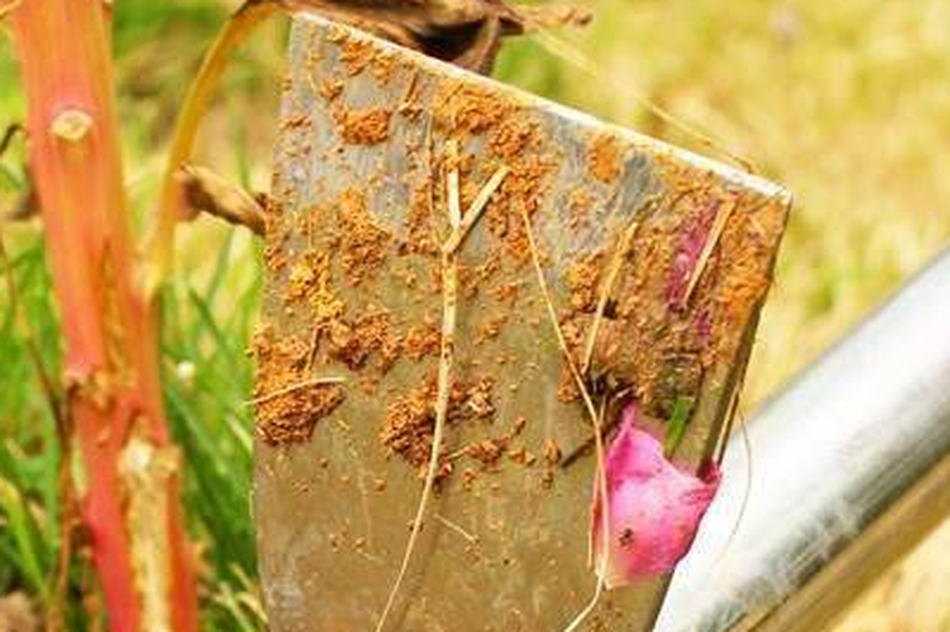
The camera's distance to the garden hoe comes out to 19.4 inches.
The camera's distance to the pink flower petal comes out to 18.8 inches.
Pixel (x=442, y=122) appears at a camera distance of 18.7 inches.
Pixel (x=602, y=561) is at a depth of 19.0 inches.
